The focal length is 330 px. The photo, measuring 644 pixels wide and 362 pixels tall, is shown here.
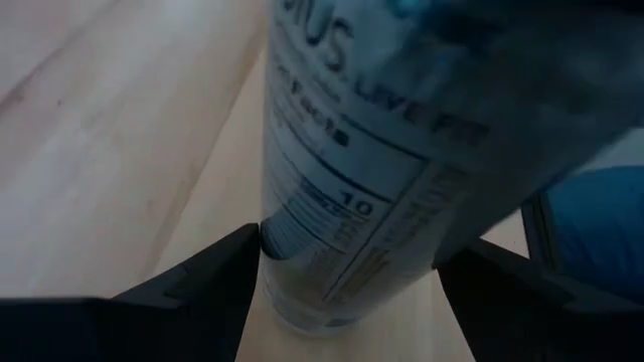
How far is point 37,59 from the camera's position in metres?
0.23

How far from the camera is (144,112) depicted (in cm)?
21.8

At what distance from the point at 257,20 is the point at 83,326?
309 mm

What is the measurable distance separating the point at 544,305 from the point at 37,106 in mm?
277

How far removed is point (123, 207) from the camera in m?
0.18

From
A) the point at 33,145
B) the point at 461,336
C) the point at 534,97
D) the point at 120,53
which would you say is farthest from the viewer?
the point at 120,53

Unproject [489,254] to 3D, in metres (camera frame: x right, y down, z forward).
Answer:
(0.041, 0.018, 0.081)

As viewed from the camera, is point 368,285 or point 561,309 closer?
point 561,309

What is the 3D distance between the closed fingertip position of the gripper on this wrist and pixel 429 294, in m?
0.10

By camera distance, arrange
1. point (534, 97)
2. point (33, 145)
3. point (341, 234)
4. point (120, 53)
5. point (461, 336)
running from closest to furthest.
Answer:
point (534, 97) < point (341, 234) < point (461, 336) < point (33, 145) < point (120, 53)

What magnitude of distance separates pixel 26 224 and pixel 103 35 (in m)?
0.16

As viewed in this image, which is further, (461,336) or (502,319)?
(461,336)

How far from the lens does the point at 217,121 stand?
0.22 metres

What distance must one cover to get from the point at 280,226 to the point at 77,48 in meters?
0.26

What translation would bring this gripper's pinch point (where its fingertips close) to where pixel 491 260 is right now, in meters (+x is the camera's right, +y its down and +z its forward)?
(0.030, -0.001, -0.032)

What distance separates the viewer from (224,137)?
0.22 meters

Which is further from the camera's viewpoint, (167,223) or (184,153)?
(184,153)

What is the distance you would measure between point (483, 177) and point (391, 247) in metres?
0.02

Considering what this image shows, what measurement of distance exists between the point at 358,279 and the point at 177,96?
208mm

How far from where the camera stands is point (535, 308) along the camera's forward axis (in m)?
0.06

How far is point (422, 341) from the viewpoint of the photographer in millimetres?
165

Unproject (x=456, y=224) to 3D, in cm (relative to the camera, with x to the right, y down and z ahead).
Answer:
(2.5, 0.8, 6.1)

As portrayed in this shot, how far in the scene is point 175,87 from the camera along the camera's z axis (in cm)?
23.4

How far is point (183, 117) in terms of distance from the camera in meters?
0.22

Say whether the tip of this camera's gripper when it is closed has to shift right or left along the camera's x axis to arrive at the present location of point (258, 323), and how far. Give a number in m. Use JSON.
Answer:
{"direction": "left", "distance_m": 0.042}

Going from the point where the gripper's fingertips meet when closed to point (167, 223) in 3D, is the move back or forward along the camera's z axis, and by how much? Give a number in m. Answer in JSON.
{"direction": "forward", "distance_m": 0.068}

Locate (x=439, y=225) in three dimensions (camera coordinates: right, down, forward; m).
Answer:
(0.021, 0.008, 0.060)
